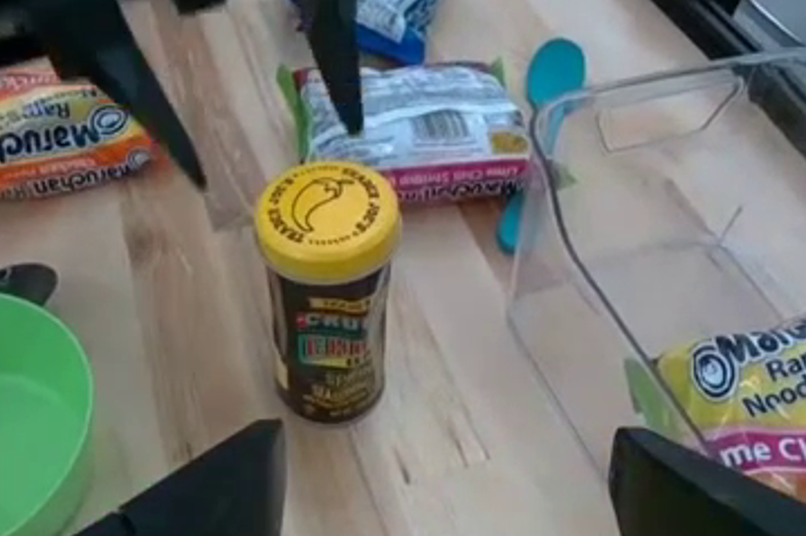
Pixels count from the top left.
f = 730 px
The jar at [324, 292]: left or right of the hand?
left

